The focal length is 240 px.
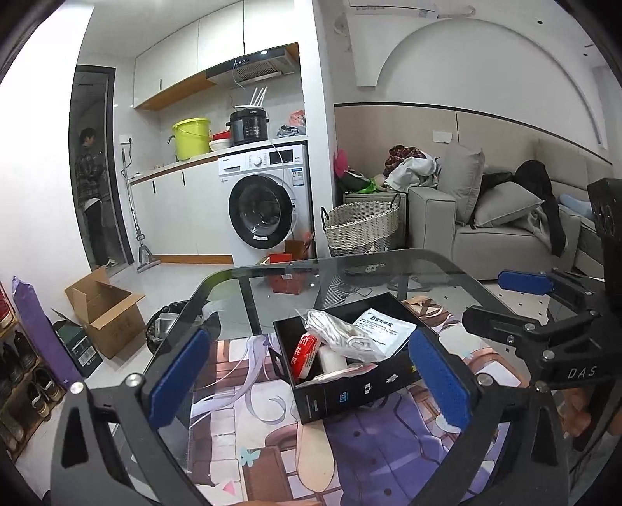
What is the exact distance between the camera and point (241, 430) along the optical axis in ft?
0.712

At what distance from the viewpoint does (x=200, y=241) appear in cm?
182.7

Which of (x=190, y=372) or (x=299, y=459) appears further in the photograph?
(x=299, y=459)

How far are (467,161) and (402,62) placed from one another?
1.142 m

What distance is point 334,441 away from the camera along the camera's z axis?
0.200 metres

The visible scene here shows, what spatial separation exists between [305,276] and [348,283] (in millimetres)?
116

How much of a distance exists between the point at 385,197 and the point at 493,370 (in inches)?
55.31

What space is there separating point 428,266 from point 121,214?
244.5 centimetres

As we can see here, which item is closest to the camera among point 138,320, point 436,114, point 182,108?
point 138,320

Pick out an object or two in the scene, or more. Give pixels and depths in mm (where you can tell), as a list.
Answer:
- red-and-white wrapped pack [305,356]: 246 mm
- black box [350,389]: 221 mm
- printed anime mat [241,428]: 219 mm
- cord bag [338,331]

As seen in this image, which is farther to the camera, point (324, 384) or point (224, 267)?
point (224, 267)

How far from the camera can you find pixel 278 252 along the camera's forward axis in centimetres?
154.7

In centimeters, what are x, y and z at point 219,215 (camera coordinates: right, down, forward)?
(-67.9, -32.9, 168.6)

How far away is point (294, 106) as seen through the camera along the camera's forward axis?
1.720m

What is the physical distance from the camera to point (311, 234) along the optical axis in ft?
4.592

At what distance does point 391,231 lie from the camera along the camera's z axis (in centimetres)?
128.0

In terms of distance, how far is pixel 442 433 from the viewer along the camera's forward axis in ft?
0.590

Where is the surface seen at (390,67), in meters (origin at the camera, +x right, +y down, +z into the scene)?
(0.657, -1.570, 1.408)
